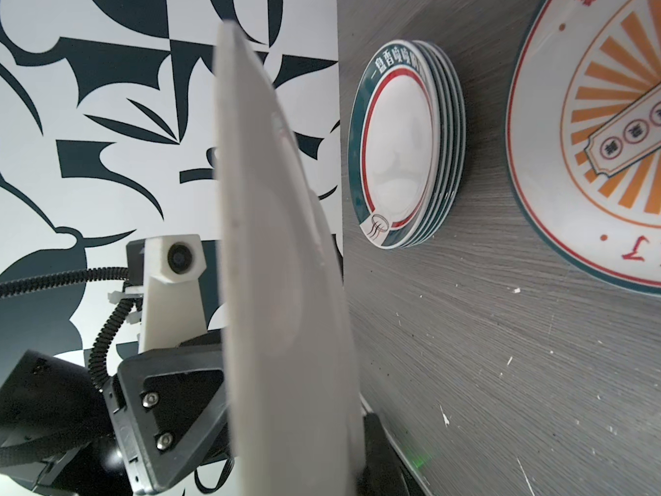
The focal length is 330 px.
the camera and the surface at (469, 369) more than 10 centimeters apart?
yes

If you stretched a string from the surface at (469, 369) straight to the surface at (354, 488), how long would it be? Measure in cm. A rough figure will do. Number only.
29

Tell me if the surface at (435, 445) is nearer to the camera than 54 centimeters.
yes

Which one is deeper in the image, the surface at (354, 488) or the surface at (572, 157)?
surface at (572, 157)

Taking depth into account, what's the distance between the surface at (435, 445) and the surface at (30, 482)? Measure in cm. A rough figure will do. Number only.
36

